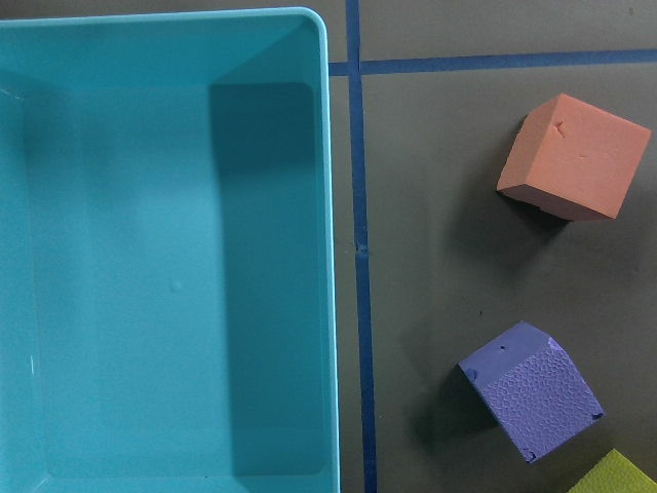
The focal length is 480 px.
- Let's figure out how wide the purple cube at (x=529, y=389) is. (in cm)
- approximately 6.2 cm
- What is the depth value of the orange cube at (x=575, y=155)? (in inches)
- approximately 11.8 in
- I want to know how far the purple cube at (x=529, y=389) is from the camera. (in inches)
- approximately 12.1 in
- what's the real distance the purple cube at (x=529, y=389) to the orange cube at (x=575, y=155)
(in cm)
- approximately 15.2 cm
